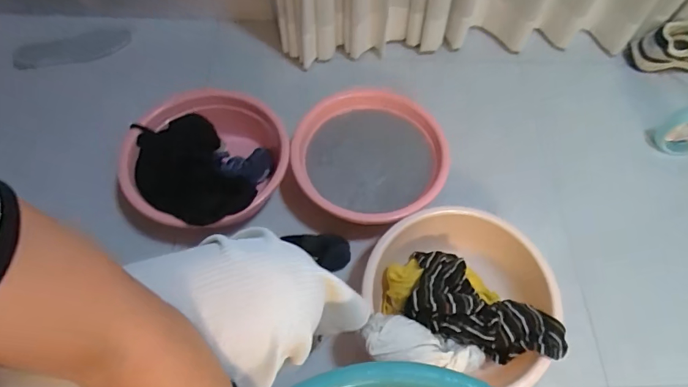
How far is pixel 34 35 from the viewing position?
3.685 ft

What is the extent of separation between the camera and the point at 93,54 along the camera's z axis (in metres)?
1.13

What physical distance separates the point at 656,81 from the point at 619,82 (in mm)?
89

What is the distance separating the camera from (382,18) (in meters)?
0.93

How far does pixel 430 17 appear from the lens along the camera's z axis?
102.6 cm

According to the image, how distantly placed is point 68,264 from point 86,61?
1093mm

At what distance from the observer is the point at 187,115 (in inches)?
35.09

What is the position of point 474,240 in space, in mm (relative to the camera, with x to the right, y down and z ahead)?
(253, 91, 801)

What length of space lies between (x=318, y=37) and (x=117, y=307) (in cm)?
89.1

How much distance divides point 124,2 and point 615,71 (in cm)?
131.2

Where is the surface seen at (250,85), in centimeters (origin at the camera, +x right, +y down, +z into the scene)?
(-23.5, -27.7, 112.3)

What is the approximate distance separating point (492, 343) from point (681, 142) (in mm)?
709

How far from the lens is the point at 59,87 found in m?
1.15

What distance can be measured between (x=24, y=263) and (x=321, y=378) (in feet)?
0.83

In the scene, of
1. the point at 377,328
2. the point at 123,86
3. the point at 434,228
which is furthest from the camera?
the point at 123,86

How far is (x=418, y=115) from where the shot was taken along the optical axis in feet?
2.88

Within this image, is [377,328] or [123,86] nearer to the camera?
[377,328]

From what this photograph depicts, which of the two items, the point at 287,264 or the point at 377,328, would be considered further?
the point at 377,328

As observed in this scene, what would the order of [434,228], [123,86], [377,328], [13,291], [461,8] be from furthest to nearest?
1. [123,86]
2. [461,8]
3. [434,228]
4. [377,328]
5. [13,291]

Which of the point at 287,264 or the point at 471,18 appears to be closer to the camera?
the point at 287,264

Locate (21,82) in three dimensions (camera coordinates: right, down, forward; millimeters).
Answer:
(-793, -275, 1131)

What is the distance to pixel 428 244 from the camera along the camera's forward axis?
2.706 ft

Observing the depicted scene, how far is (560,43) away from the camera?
113.0 cm
